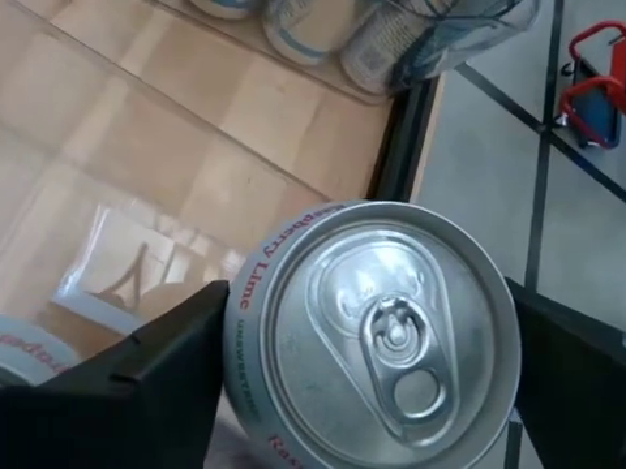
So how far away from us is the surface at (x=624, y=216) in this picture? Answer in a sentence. That's 204.3 centimeters.
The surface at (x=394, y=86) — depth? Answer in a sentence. It's about 27.9 centimeters away.
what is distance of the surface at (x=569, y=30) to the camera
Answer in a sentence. It's 215.2 centimeters away.
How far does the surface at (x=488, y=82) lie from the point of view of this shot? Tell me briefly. Roughly 174.2 centimeters.
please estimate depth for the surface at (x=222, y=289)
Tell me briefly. Roughly 10.1 centimeters.
